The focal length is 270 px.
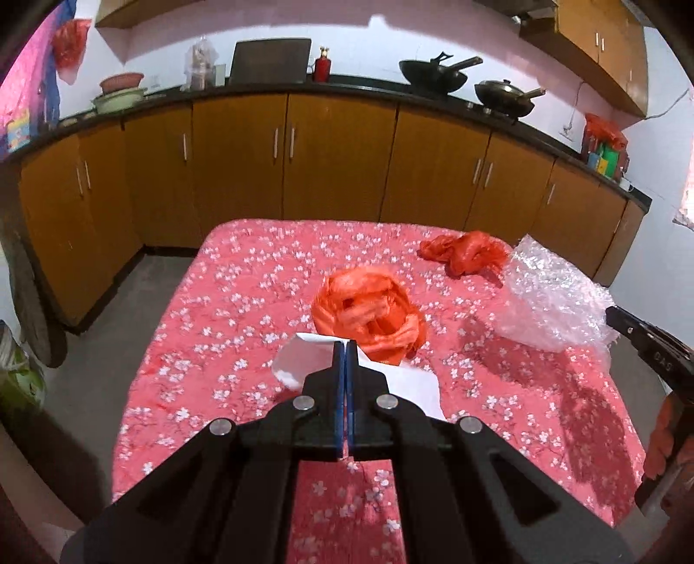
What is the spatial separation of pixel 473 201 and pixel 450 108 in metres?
0.395

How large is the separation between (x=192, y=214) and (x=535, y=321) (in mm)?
1186

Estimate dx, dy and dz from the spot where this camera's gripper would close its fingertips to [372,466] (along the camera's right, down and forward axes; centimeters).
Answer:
(1.8, 9.3, 2.3)

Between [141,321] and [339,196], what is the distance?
3.022 ft

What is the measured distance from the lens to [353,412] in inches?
3.04

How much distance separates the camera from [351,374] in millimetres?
97

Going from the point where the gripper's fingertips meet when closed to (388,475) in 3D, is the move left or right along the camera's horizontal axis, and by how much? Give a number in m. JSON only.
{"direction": "right", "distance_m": 0.030}

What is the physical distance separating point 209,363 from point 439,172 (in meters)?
0.980

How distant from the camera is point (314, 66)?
1030 millimetres

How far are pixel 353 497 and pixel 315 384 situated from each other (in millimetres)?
115

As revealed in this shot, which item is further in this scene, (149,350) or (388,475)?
(149,350)

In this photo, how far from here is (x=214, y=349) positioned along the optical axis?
216 millimetres

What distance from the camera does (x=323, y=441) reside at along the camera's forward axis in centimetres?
6.4

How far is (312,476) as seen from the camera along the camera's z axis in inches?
5.63

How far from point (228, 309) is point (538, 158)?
4.078 feet

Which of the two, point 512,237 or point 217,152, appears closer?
point 217,152

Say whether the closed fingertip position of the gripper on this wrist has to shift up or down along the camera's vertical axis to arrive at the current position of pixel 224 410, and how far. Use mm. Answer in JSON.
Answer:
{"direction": "down", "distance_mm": 63}

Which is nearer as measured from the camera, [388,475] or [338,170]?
[388,475]

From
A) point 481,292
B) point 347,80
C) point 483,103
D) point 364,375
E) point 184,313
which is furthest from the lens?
point 347,80

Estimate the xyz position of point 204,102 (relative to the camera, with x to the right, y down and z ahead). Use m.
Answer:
(-0.521, -0.658, 0.710)

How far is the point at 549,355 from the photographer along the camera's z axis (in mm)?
247

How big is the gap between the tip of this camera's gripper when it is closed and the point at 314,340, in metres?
0.019

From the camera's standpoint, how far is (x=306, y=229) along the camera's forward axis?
1.299 feet

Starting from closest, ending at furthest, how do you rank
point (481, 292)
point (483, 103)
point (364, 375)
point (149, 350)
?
point (364, 375) < point (149, 350) < point (481, 292) < point (483, 103)

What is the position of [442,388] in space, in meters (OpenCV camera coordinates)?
(0.084, 0.093, 0.211)

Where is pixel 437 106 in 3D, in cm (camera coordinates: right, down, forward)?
(32.0, -61.6, 75.0)

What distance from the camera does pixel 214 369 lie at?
0.199 meters
